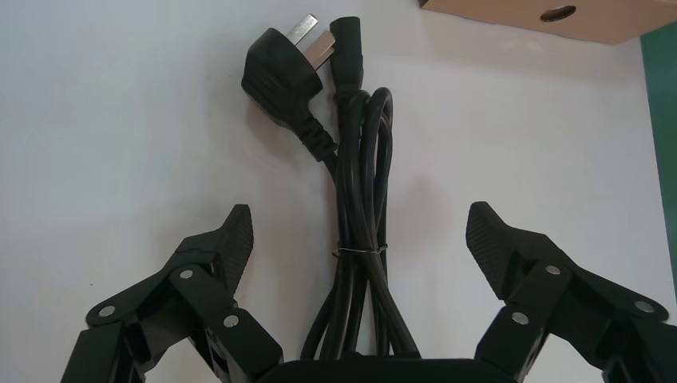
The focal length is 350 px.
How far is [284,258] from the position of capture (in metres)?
0.174

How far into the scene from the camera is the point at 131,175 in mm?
151

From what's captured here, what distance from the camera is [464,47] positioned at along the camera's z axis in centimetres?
23.0

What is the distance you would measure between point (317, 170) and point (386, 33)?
0.312 ft

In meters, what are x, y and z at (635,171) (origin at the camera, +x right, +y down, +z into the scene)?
(0.252, -0.021, 0.294)

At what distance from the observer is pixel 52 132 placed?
5.56 inches

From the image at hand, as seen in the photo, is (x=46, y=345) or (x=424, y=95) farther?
(x=424, y=95)

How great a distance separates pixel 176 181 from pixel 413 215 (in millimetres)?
127

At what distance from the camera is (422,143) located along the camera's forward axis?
0.210m

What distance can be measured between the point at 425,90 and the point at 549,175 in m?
0.118

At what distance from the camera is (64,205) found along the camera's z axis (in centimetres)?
14.1

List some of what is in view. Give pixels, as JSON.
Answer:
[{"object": "thick black power cable", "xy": [363, 184]}]

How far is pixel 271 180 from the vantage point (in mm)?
174

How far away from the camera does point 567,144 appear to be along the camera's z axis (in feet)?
0.861

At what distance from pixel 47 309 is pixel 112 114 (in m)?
0.083

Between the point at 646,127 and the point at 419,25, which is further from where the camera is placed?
the point at 646,127

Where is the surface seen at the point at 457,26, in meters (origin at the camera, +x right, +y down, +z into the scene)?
(0.077, -0.112, 0.229)

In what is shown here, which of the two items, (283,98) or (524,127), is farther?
(524,127)
